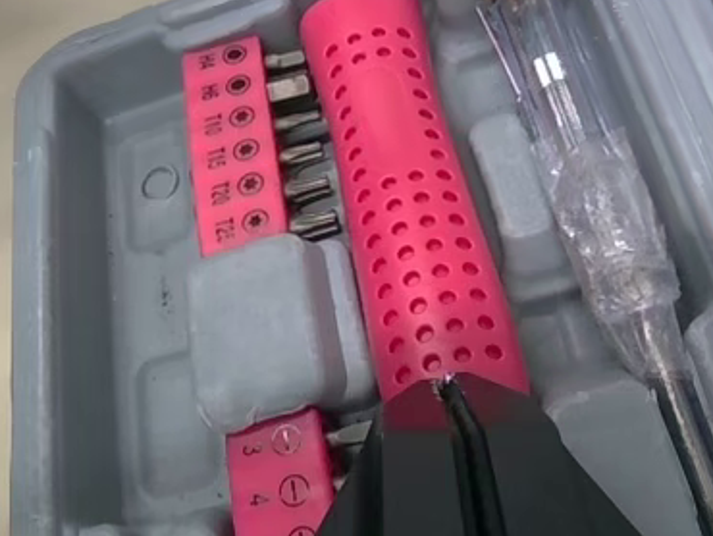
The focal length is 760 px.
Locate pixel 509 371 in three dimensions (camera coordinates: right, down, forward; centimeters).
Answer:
(2.3, 1.5, 11.2)

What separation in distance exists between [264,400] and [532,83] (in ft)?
0.232

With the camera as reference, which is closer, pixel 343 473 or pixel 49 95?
pixel 343 473

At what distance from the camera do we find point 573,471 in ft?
0.249

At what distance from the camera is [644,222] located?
4.69 inches

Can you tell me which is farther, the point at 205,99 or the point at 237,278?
the point at 205,99

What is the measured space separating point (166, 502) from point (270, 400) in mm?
30

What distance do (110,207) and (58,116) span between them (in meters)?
0.020

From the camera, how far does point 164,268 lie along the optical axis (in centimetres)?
15.0

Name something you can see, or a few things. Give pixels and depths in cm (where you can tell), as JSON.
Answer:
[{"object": "pink perforated handle", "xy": [409, 195], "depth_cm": 12.6}, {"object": "clear tester screwdriver", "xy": [588, 195]}]

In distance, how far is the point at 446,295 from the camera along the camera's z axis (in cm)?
11.8

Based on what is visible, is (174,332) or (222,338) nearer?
(222,338)

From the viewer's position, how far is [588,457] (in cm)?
10.7

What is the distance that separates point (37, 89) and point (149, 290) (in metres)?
0.046

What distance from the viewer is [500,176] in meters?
0.133

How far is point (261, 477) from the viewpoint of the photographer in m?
0.114

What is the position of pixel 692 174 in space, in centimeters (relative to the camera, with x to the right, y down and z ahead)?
(5.1, -1.4, 11.7)

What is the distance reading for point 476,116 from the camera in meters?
0.144
